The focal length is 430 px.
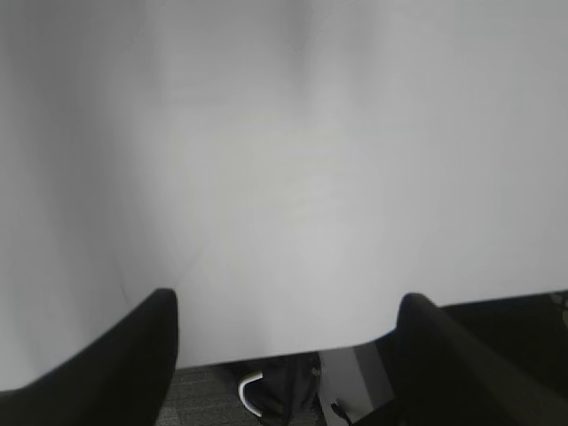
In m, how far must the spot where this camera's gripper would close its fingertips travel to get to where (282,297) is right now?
0.157

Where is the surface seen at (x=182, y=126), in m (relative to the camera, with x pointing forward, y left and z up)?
(0.236, 0.056, 0.040)

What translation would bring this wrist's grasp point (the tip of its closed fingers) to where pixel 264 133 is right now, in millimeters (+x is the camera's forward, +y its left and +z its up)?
(114, 14, 69)

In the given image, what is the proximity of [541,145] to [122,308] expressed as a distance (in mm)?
266

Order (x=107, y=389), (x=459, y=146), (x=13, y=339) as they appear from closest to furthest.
(x=107, y=389) → (x=459, y=146) → (x=13, y=339)

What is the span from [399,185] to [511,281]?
0.089 metres

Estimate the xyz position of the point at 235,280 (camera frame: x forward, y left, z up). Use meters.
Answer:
(0.273, 0.032, -0.050)

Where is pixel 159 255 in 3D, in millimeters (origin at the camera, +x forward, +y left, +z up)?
(268, 78, -33)

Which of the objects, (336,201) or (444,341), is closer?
(444,341)

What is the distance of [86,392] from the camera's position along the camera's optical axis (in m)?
0.072

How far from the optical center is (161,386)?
0.104 metres

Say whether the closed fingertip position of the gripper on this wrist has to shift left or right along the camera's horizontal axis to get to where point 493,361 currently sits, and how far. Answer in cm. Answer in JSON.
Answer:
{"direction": "right", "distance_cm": 3.8}

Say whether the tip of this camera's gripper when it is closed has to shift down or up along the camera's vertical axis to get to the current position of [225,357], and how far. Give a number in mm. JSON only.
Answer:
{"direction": "down", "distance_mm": 74}

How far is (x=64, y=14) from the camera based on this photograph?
0.219 meters

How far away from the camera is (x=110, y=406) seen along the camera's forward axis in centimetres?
7.5

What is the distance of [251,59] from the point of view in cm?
21.9

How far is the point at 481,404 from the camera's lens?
0.244 ft

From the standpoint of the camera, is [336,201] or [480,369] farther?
[336,201]

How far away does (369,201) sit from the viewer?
0.801 feet

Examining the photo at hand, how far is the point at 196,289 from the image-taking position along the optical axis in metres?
0.279

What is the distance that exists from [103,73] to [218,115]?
0.063 meters

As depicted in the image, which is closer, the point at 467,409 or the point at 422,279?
the point at 467,409

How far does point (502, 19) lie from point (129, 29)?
0.585 ft

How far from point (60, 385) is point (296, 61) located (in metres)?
0.180

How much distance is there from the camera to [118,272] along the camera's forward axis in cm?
27.9

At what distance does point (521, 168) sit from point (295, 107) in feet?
0.395

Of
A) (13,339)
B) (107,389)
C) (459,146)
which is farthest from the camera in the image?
(13,339)
